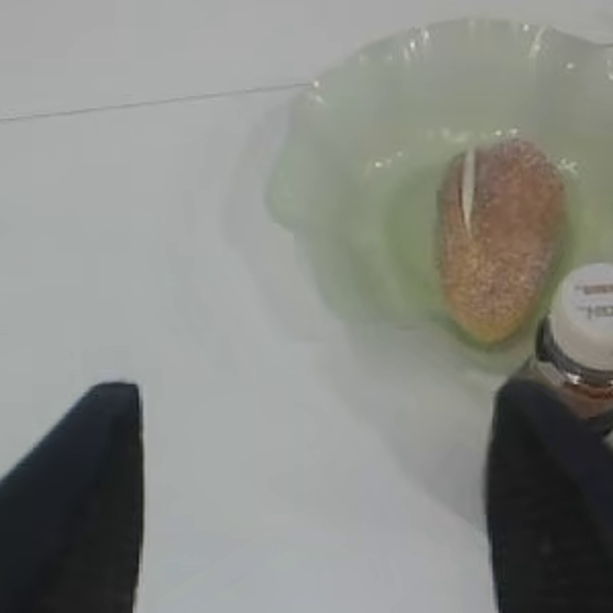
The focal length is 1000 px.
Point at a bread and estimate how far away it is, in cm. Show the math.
Location: (495, 262)
Edges: (501, 144), (501, 340)
Size in pixels = 340 - 144 = 196 px
Real size ≈ 9.7 cm
Depth = focal length * real size / size in pixels = 1000 * 9.7 / 196 = 49.5 cm
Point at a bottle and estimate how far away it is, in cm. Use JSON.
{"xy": [595, 332], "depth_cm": 31.2}
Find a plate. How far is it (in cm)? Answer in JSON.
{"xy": [379, 127], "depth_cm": 56.2}
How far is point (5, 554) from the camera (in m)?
0.081
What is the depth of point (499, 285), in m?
0.463
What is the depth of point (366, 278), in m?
0.518
